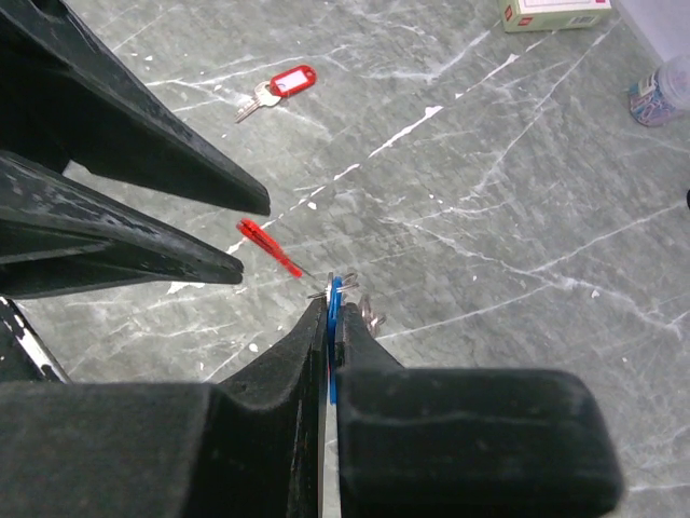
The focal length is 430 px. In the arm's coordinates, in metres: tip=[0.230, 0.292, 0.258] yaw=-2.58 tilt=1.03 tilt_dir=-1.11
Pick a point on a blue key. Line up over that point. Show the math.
Blue key: at (335, 297)
Where the gripper would land: (303, 311)
Error right in the picture: about -0.004 m
Error up in the picture: about 0.003 m
Picture right, in the arm's axes = (cos(yaw), sin(yaw)) = (cos(-2.58), sin(-2.58)) = (-0.846, -0.533)
Picture up, in the arm's axes = (-sin(yaw), cos(yaw)) = (0.533, -0.846)
Move = error right * picture right + error up * picture up = -0.004 * (-0.846, -0.533) + 0.003 * (0.533, -0.846) = (0.005, 0.000) m
Goal = tip + move = (0.230, 0.292) + (0.005, 0.000) = (0.235, 0.292) m
Length of the move = sqrt(0.005^2 + 0.000^2) = 0.005 m
Lined up already (within 0.02 m)? 0.005 < 0.02, so yes
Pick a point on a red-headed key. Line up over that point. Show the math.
Red-headed key: at (278, 89)
Where the gripper would land: (303, 311)
Error right in the picture: about -0.029 m
Error up in the picture: about 0.213 m
Picture right, in the arm's axes = (cos(yaw), sin(yaw)) = (cos(-2.58), sin(-2.58)) = (-0.846, -0.533)
Picture up, in the arm's axes = (-sin(yaw), cos(yaw)) = (0.533, -0.846)
Move = error right * picture right + error up * picture up = -0.029 * (-0.846, -0.533) + 0.213 * (0.533, -0.846) = (0.138, -0.165) m
Goal = tip + move = (0.230, 0.292) + (0.138, -0.165) = (0.368, 0.127) m
Length of the move = sqrt(0.138^2 + (-0.165)^2) = 0.215 m
Lined up already (within 0.02 m)? 0.215 >= 0.02, so no
